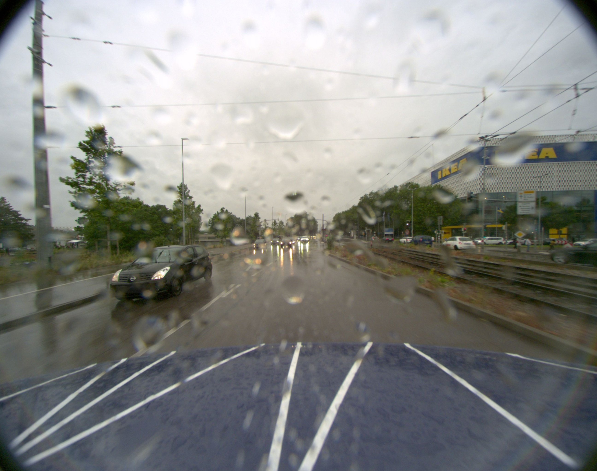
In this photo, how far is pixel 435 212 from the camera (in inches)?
2273

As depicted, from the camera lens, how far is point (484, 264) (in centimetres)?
1258

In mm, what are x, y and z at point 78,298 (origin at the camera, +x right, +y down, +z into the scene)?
(-6645, 1822, 6304)

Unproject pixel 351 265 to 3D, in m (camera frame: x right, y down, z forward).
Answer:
(2.69, 1.41, 10.82)

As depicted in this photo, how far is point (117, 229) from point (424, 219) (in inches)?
3039

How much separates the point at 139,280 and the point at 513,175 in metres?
94.5

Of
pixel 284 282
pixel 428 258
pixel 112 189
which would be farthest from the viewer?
pixel 428 258

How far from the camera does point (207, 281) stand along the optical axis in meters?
7.47

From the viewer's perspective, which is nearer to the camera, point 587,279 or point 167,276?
point 167,276

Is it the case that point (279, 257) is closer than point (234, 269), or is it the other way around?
point (234, 269)

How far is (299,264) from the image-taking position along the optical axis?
12.3 metres

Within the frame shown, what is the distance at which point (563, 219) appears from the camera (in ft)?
153

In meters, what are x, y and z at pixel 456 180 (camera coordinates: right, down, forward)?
(57.42, -21.19, 76.96)

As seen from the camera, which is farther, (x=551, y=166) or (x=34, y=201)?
(x=551, y=166)

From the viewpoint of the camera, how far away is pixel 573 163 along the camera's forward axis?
208 ft

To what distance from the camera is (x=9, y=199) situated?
60.5 meters

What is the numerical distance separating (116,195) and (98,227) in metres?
44.7

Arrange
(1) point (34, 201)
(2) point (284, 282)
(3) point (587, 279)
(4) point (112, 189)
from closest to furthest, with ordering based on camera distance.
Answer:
1. (2) point (284, 282)
2. (3) point (587, 279)
3. (1) point (34, 201)
4. (4) point (112, 189)

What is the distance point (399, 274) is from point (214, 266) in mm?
7812

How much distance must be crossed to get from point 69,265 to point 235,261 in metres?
8.37

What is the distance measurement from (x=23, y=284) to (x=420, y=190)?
74478 millimetres

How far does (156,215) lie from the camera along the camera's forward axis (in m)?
52.7

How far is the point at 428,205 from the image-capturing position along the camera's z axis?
6481cm
